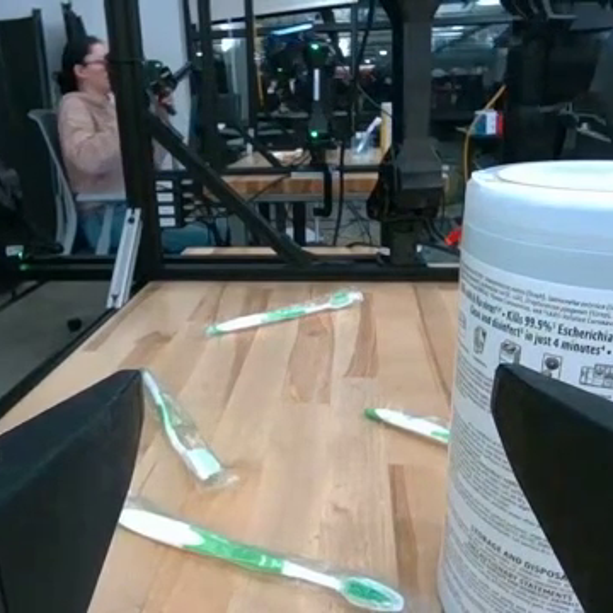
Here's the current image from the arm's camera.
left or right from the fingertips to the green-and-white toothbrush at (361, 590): right
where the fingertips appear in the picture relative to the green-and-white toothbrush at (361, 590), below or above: above
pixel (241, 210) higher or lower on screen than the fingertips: higher
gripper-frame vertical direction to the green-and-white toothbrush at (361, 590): down
